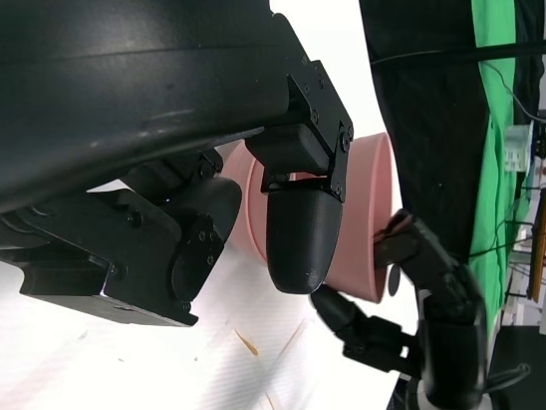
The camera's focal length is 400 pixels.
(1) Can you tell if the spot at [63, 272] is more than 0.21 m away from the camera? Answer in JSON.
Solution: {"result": false}
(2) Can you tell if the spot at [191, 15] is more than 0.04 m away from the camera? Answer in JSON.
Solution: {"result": true}
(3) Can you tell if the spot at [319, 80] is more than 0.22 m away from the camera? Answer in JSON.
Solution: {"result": false}
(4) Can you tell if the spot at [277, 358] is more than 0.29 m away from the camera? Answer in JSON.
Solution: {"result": true}
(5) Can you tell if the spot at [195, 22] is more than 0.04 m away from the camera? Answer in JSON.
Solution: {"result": true}
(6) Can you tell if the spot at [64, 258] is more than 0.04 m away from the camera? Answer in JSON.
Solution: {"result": true}
